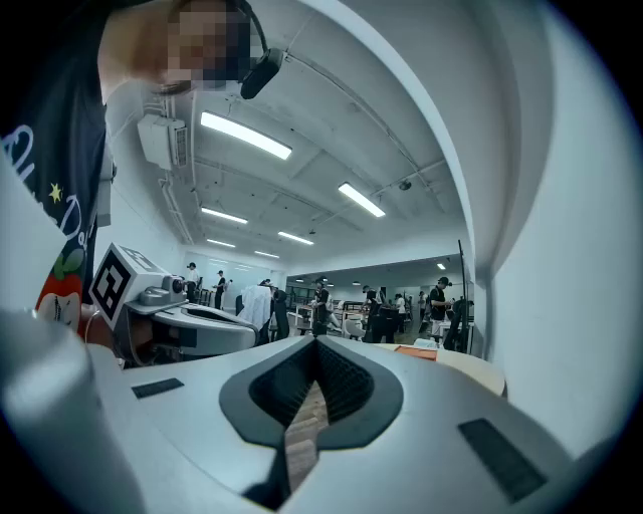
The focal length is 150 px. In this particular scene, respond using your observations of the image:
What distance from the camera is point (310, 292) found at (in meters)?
5.635

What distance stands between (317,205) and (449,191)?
3.032 metres

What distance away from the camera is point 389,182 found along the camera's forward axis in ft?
8.387

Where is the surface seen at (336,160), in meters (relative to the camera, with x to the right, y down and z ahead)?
(0.302, -1.783, 2.418)

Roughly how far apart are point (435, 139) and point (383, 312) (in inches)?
103.69

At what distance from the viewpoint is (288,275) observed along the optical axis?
578.9cm

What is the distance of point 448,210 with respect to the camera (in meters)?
2.784

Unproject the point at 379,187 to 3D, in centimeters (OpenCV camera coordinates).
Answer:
(119.8, -144.2, 273.2)

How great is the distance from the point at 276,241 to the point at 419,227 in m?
5.047

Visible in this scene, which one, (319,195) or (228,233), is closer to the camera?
(319,195)

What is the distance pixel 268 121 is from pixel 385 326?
3658mm

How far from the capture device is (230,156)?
2351 mm

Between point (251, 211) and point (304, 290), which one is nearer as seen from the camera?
point (251, 211)

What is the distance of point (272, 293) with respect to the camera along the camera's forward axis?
1.943m

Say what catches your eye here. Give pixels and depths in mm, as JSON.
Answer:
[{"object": "office", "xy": [382, 311], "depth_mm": 2189}, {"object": "box", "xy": [417, 352], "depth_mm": 727}]

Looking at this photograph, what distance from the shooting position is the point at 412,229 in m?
3.566

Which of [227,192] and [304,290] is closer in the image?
[227,192]

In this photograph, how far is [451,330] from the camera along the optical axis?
135.4 cm
